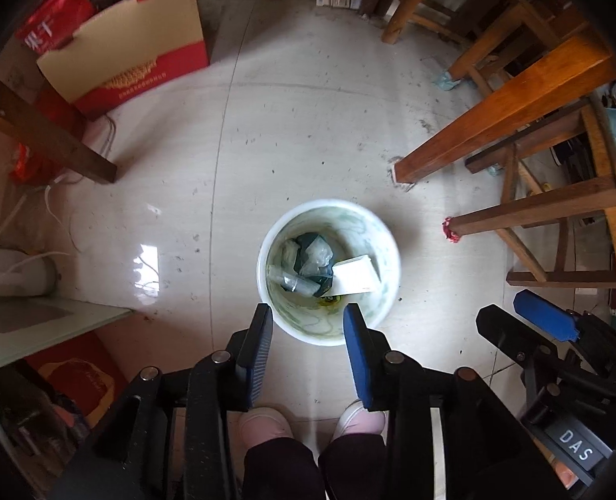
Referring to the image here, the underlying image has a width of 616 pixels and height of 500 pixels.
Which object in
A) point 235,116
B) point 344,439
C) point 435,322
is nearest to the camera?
point 344,439

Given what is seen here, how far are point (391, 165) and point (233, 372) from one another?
0.535 metres

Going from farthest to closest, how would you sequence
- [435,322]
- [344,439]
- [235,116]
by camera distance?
[435,322] > [235,116] > [344,439]

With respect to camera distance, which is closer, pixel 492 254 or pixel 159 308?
pixel 159 308

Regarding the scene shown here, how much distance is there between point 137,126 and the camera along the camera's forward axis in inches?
16.64

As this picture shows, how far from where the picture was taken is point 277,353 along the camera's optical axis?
0.446m

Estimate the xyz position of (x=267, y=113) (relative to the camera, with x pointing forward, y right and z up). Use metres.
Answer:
(0.471, -0.089, 0.299)

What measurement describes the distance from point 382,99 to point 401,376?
63.8 centimetres

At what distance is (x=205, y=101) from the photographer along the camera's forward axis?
451 mm

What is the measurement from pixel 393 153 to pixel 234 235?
1.280 ft

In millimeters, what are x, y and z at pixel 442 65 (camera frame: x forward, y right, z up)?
(571, 468, 641)

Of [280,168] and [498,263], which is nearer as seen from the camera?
[280,168]

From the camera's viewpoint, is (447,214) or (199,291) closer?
(199,291)

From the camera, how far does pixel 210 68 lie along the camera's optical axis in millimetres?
456

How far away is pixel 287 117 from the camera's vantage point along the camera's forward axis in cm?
47.7

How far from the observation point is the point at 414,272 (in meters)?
0.499

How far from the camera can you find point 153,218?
0.424 m

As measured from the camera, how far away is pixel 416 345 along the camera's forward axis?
1.614 ft

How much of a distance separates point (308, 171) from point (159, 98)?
0.424 m

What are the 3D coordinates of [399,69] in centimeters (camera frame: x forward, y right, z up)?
(53.6, 26.8, 52.8)

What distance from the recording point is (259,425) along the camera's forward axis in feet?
1.273

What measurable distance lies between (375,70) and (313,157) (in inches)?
13.96

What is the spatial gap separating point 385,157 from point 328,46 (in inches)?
14.99
